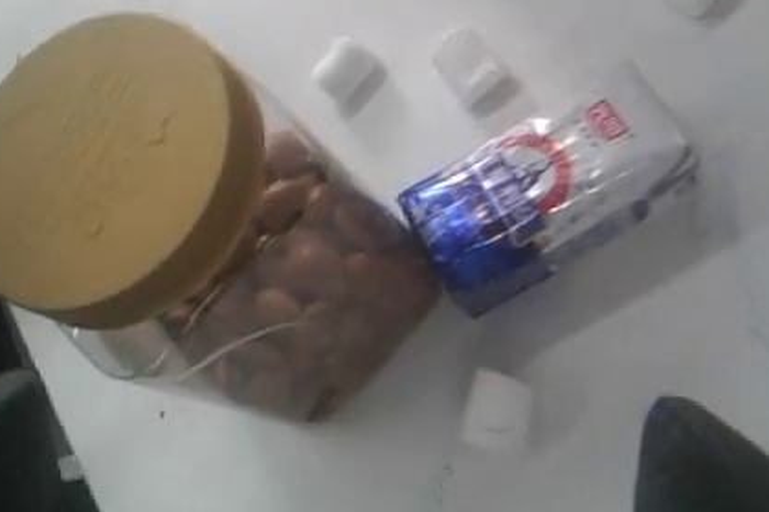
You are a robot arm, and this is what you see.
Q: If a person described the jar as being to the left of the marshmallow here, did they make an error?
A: no
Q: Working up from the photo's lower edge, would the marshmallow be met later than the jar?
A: no
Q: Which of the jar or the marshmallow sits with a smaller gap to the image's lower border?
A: the marshmallow
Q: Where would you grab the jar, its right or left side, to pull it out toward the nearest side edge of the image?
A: left
